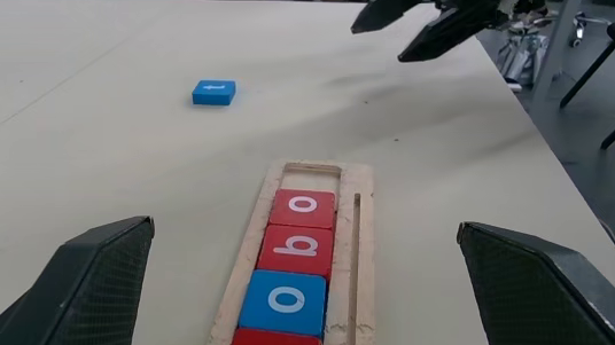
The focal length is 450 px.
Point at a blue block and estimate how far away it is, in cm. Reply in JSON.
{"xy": [283, 302], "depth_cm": 16.5}
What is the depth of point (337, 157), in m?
0.278
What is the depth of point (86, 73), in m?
0.411
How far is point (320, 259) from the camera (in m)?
0.184
